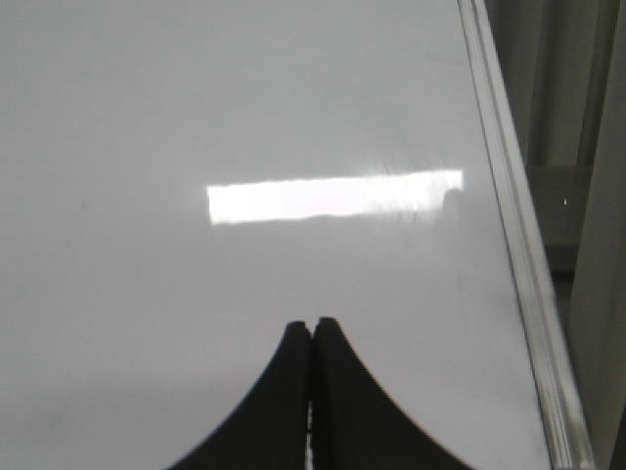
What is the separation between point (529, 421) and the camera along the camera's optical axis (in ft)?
0.76

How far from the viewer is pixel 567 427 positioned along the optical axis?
23.0 cm

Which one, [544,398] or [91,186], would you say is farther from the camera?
[91,186]

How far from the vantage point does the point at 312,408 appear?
93 millimetres

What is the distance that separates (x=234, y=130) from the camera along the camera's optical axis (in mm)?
310

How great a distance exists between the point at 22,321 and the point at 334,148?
0.20 metres

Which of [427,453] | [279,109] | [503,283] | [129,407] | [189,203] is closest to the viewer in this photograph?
[427,453]

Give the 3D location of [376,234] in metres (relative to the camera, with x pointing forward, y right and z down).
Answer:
(0.279, 0.035, 0.006)

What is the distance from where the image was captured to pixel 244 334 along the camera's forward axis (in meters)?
0.25

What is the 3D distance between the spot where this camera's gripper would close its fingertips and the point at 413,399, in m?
0.14

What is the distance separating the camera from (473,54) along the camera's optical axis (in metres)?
0.34

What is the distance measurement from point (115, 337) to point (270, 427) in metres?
0.21

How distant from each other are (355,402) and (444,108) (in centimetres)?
27.6

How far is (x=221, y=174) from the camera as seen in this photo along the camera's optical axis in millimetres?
296

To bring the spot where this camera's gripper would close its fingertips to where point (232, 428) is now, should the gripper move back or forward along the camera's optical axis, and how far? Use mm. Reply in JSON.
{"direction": "back", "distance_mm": 46}

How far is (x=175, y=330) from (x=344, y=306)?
0.09 meters

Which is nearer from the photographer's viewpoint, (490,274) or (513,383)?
(513,383)

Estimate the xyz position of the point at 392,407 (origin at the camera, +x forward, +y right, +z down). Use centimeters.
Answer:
(7.8, 1.2, 2.9)

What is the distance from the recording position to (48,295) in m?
0.26

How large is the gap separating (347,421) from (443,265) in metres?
0.21

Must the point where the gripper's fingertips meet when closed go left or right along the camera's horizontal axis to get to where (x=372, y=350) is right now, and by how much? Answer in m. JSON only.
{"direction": "right", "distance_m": 0.028}

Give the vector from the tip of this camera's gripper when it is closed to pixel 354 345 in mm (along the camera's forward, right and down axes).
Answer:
(132, 19, 31)

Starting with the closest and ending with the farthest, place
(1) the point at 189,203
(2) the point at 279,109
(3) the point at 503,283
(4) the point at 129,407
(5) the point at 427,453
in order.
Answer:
(5) the point at 427,453
(4) the point at 129,407
(3) the point at 503,283
(1) the point at 189,203
(2) the point at 279,109

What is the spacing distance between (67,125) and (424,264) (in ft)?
0.79

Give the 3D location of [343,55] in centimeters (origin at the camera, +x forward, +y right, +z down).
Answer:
(34.0, 1.9, -12.0)

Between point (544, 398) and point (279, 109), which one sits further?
point (279, 109)

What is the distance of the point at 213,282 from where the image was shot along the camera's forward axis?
26.5cm
